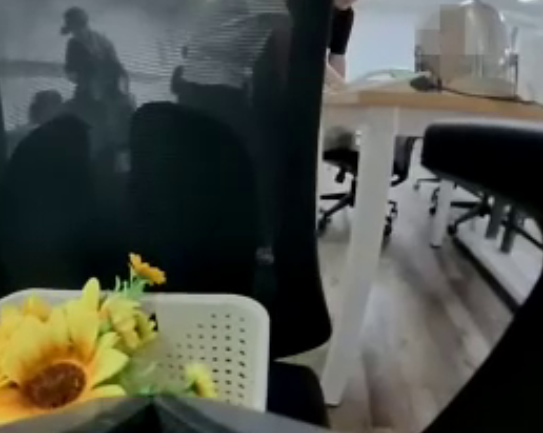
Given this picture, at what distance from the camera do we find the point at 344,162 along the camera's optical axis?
6.023ft

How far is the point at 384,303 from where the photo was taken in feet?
4.03

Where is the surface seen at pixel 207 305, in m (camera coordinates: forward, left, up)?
(0.228, 0.045, -0.066)

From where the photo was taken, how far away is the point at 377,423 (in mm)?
745

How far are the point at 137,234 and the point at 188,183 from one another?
0.08 metres

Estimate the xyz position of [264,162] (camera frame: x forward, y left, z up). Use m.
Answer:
(0.308, 0.006, 0.051)

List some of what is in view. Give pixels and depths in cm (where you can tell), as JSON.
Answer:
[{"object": "flowers", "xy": [30, 370]}, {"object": "black office chair", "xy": [156, 68], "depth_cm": 29.4}]

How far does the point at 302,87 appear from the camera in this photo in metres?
0.30

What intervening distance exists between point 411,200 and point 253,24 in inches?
88.48

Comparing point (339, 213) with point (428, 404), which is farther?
point (339, 213)

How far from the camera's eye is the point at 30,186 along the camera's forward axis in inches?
11.65

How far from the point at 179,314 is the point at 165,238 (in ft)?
0.35

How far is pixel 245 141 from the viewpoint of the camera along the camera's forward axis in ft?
1.00

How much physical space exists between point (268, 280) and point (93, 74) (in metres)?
0.29

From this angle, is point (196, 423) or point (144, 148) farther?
point (144, 148)

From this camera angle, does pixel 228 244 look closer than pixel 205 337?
No

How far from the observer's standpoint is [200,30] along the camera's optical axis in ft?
0.96

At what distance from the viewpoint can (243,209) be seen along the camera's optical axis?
31.4 cm
